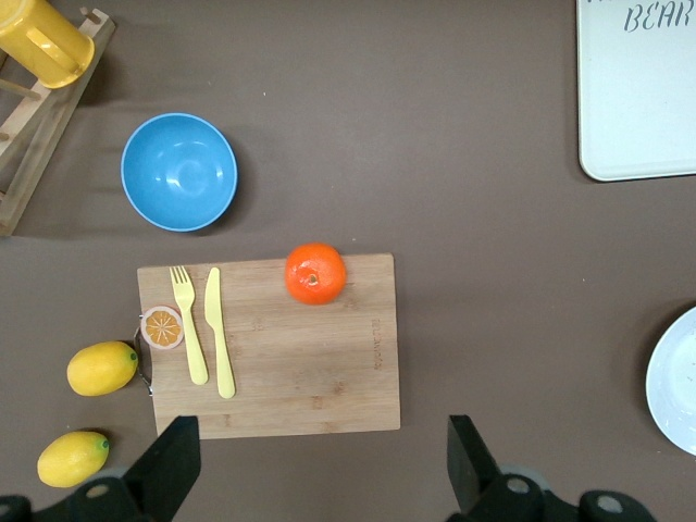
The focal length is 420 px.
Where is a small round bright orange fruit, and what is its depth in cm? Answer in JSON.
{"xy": [315, 269], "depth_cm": 48.3}
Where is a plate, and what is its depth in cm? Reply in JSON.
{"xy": [670, 383], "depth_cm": 56.4}
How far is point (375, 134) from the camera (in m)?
0.532
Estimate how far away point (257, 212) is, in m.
0.544
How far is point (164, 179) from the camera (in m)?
0.520
